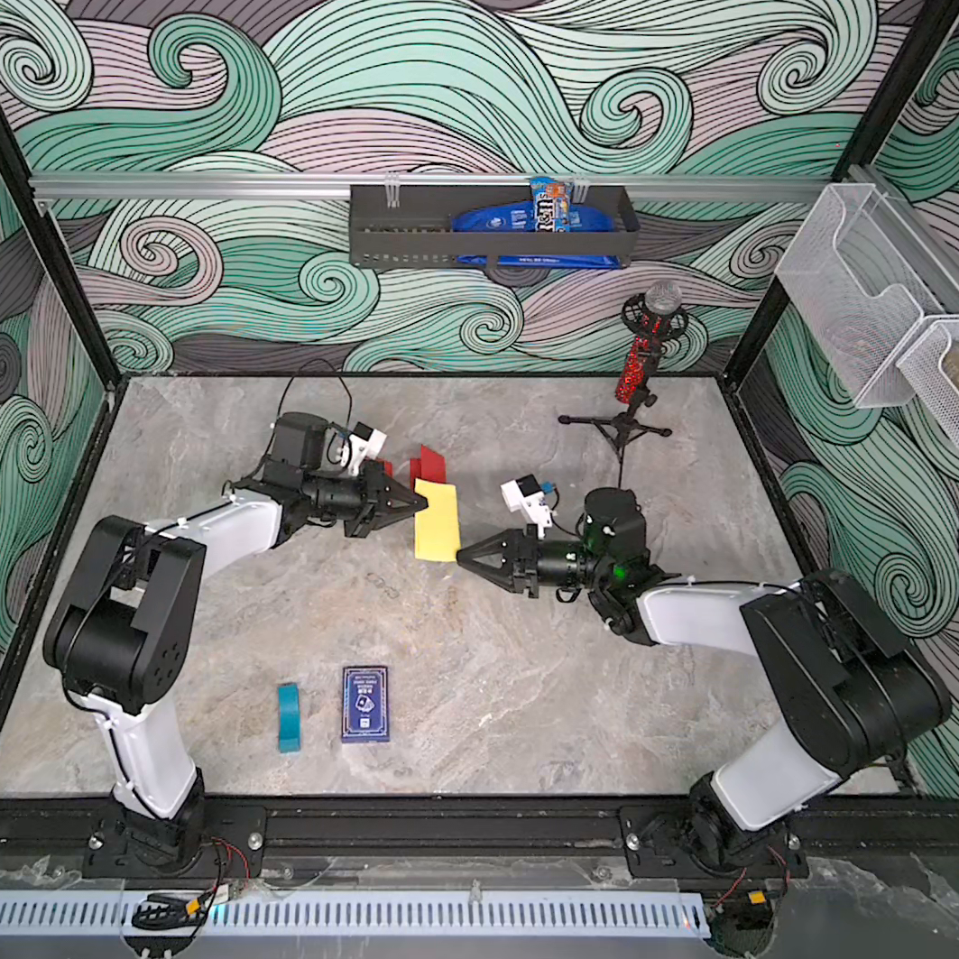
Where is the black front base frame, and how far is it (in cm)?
(23, 833), 76.7 cm
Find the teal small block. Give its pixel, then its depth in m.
(288, 696), 0.840 m
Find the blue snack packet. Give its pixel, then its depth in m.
(550, 207), 0.917 m
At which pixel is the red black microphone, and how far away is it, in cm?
(657, 315), 96.9 cm
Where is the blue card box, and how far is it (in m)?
(364, 691), 0.846 m
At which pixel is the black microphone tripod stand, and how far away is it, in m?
(621, 429), 1.077 m
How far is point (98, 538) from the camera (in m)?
0.523
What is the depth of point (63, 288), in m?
1.087
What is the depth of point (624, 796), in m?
0.796
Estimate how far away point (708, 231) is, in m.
1.050
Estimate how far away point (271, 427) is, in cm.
116.2
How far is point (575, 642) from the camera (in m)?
0.905
